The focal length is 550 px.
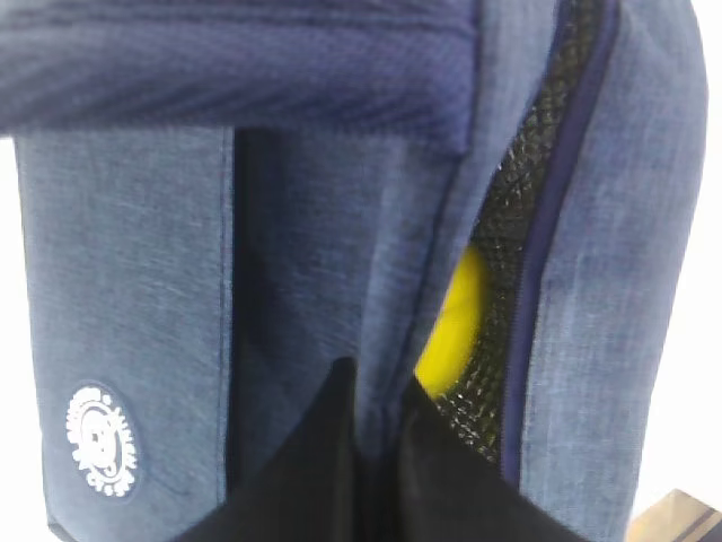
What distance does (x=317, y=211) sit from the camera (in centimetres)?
12.3

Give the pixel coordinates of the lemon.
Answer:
(451,328)

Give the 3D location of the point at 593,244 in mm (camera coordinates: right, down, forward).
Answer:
(58, -2, 138)

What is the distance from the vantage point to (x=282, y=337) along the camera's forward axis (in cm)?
13.8

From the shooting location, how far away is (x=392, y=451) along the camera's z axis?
0.095 meters

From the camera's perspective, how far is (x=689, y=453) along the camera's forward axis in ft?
1.827

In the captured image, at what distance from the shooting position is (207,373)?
136 mm

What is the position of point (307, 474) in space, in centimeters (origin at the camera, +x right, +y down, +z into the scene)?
(-0.7, 3.0, 7.5)

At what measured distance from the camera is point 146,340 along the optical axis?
0.147 m

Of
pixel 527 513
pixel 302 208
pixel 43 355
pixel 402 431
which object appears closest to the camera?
pixel 527 513

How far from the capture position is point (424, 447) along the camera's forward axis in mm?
83

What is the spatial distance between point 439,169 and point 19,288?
0.636 ft

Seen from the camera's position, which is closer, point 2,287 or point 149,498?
point 149,498

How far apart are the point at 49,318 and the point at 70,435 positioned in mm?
39

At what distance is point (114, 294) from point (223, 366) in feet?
0.134

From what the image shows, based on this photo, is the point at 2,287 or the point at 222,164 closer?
the point at 222,164

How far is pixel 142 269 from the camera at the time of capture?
14.0 centimetres
